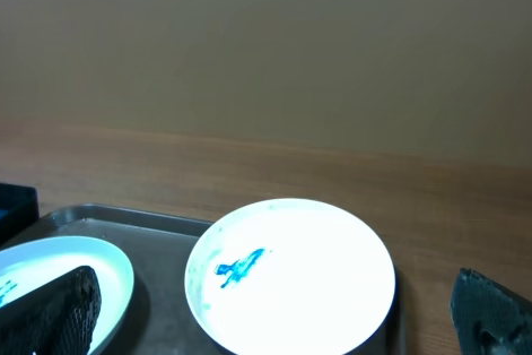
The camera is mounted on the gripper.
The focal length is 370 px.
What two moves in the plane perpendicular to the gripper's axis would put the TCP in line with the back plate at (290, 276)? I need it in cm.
right: 1.3 cm and down: 17.7 cm
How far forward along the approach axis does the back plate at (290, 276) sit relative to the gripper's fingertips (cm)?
19.0 cm
